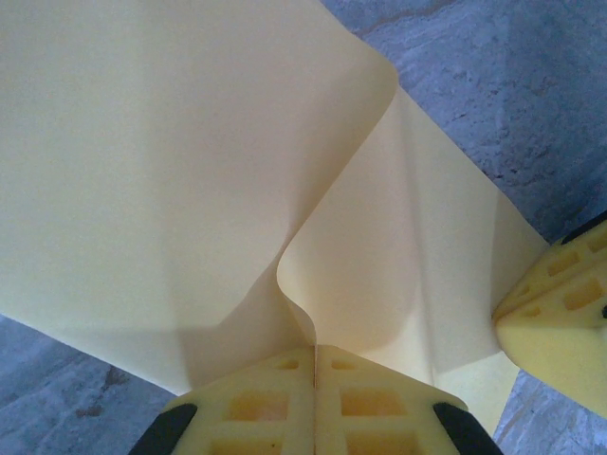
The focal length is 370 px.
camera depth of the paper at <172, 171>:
8.0 centimetres.
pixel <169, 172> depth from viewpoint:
8.0 centimetres.
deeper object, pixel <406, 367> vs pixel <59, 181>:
Pixel <406, 367>.
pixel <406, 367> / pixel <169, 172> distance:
8.3 centimetres.
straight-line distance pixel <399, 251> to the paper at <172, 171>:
6.3 centimetres.
